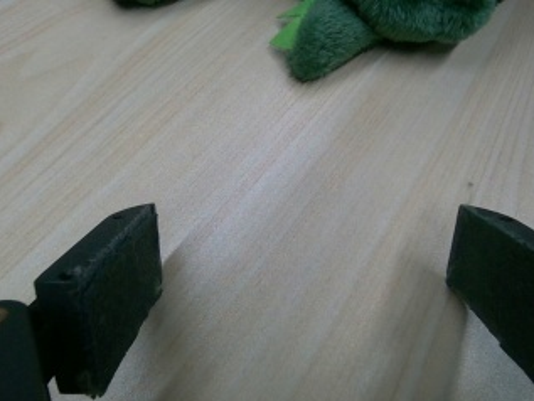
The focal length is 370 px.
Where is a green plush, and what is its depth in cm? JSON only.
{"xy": [334, 29], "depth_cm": 12.9}
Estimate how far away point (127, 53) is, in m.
0.15
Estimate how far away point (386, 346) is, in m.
0.10
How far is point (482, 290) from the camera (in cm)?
8.1
